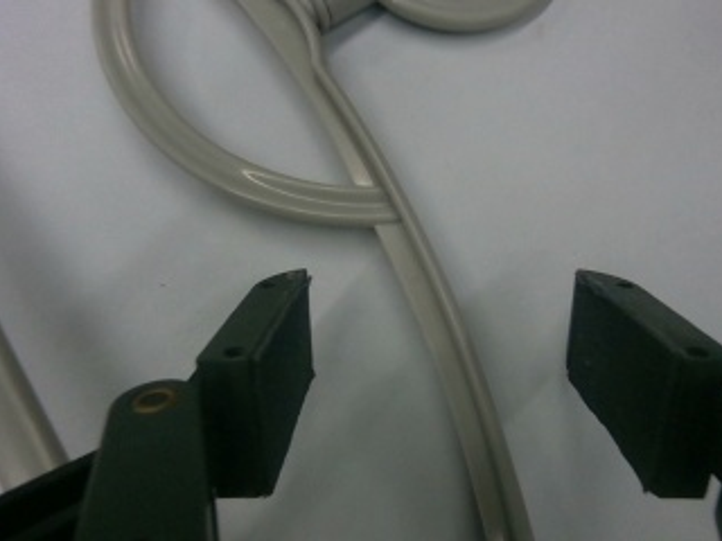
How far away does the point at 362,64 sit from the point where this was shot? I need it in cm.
Its depth is about 14.0 centimeters.
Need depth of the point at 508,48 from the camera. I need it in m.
0.138 meters, roughly.
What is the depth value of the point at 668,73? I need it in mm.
Approximately 132 millimeters.
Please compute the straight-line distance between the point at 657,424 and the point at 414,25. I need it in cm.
About 12.4 centimeters.
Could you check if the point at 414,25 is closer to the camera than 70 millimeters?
no
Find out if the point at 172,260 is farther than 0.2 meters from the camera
no
